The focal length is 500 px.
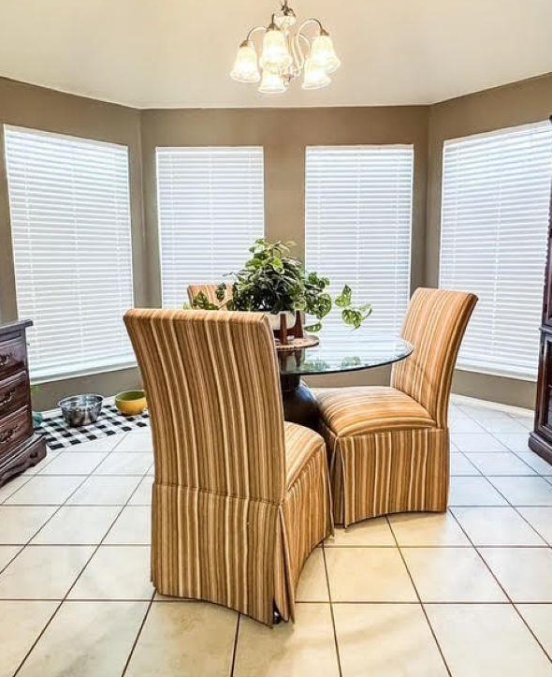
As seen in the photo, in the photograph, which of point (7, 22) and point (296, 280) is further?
point (7, 22)

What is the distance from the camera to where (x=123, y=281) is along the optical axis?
163 inches

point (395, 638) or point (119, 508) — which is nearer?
point (395, 638)

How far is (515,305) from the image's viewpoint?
3.75 meters

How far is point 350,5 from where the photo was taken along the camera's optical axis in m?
3.04

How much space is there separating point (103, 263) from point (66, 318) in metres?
0.53

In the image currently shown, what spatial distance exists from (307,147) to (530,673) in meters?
3.69

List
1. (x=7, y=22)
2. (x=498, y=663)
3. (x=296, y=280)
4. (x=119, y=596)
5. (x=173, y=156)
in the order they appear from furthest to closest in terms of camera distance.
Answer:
(x=173, y=156) → (x=7, y=22) → (x=296, y=280) → (x=119, y=596) → (x=498, y=663)

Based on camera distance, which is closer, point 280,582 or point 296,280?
point 280,582

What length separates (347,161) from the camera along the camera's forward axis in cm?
411

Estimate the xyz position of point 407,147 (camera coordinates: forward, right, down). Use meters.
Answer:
(4.08, 1.08, -1.56)

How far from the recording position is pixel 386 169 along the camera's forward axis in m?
4.12

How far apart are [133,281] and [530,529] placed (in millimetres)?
3352

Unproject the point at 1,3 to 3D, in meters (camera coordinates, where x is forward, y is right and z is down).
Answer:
(2.81, -1.53, -1.87)

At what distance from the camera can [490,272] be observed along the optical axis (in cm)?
384

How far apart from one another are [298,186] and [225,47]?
1.16 meters

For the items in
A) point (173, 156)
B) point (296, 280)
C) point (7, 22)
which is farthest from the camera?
point (173, 156)

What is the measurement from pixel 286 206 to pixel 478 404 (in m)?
2.26

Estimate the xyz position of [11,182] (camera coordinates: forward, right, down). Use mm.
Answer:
(3497, -1849, -1093)

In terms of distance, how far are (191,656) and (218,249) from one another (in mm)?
3213

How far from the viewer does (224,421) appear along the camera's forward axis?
1558 millimetres

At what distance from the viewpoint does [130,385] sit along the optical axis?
428 centimetres

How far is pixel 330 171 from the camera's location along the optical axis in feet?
13.5
